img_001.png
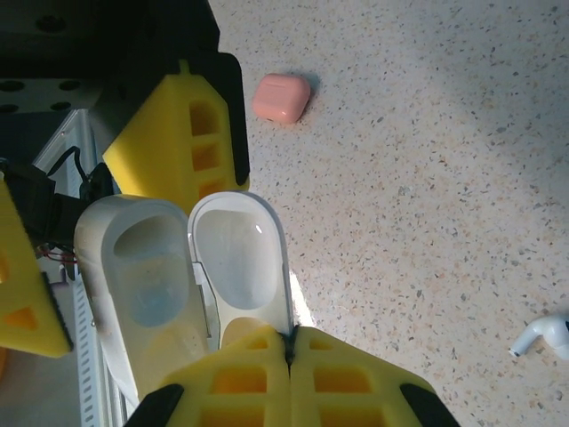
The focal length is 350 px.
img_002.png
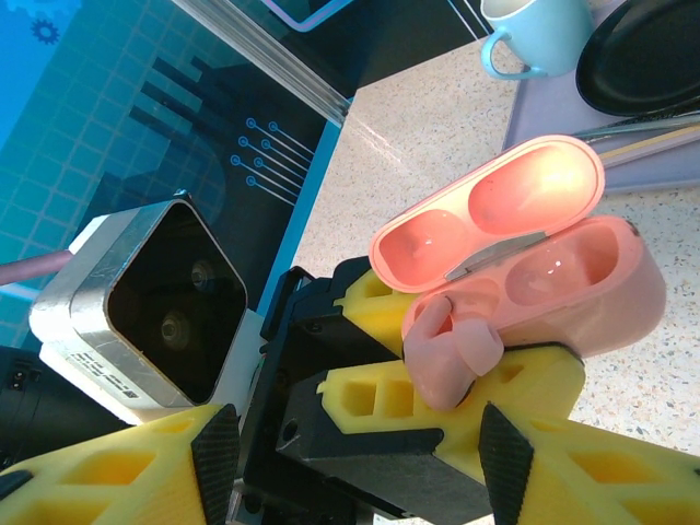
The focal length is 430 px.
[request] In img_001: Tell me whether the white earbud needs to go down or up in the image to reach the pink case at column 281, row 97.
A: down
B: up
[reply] B
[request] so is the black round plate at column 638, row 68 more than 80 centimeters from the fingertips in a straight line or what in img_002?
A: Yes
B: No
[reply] B
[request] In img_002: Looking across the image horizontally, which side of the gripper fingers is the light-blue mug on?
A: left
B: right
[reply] B
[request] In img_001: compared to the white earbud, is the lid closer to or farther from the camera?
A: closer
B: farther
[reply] A
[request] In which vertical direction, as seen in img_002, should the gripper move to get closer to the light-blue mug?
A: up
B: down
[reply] A
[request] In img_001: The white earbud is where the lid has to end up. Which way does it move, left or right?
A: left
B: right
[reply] B
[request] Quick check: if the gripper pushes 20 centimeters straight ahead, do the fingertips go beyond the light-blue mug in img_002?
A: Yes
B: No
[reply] B
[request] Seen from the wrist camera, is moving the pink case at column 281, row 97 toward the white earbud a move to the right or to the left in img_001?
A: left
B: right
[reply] B
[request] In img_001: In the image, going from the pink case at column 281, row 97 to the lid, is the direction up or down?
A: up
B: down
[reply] B
